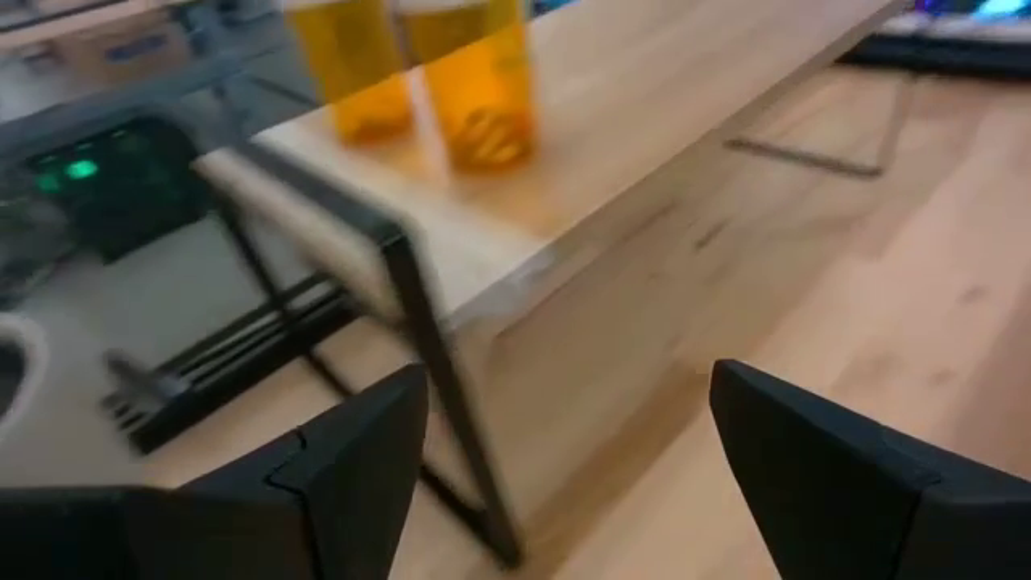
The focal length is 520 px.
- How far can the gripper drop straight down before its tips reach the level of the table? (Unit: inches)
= 6.1
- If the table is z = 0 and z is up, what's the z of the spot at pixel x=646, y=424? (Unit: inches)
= 0.0
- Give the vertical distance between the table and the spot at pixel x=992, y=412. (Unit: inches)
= 0.0
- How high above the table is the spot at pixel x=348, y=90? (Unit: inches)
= 6.8
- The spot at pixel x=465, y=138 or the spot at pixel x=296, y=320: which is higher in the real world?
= spot at pixel x=465, y=138
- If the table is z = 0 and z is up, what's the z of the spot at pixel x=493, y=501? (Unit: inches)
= 1.9
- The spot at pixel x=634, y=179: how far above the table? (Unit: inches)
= 5.8
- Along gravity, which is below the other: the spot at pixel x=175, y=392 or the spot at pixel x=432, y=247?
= spot at pixel x=175, y=392
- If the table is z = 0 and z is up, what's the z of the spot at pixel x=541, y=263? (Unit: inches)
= 5.6
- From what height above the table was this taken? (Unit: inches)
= 9.6
